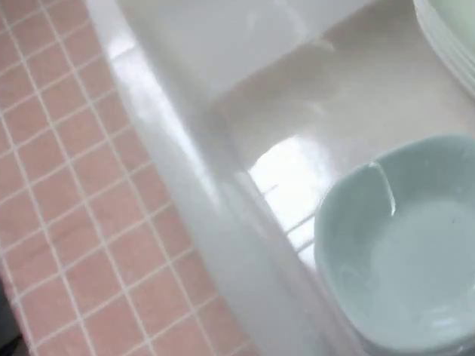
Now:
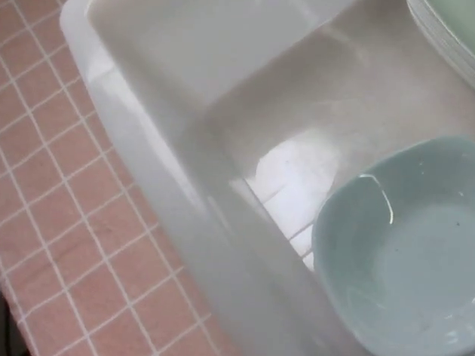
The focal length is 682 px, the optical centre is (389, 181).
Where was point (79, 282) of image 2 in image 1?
[76, 265]
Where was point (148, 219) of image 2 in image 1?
[151, 205]
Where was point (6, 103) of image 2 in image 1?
[15, 82]
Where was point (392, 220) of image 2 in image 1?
[393, 212]
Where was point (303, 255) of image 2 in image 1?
[300, 249]
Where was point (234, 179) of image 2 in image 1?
[237, 170]
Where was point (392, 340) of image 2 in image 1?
[386, 327]
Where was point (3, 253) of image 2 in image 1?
[1, 232]
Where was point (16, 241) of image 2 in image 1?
[16, 221]
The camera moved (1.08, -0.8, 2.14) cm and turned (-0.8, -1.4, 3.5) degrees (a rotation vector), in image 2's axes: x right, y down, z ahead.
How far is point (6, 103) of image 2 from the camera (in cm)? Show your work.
Match in image 1: (15, 82)
Lens distortion: small
With the camera's turn undone = (15, 82) rotated by (0.8, 1.4, -3.5) degrees = (30, 96)
Disparity in x = 30 - 6 = 24 px
Pixels from centre = 30 - 389 = -359 px
Depth = (focal length * move right - pixels from centre * move ahead) / disparity = (682 * 1.08 - (-359) * 2.14) / 24 = (736.56 - (-768.26)) / 24 = 1504.82 / 24 = 62.7 cm
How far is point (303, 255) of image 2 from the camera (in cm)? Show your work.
Match in image 1: (300, 249)
Lens distortion: small
With the camera's turn undone = (300, 249) rotated by (0.8, 1.4, -3.5) degrees = (321, 244)
Disparity in x = 321 - 303 = 18 px
Pixels from centre = 321 - 389 = -68 px
Depth = (focal length * move right - pixels from centre * move ahead) / disparity = (682 * 1.08 - (-68) * 2.14) / 18 = (736.56 - (-145.52)) / 18 = 882.08 / 18 = 49.0 cm
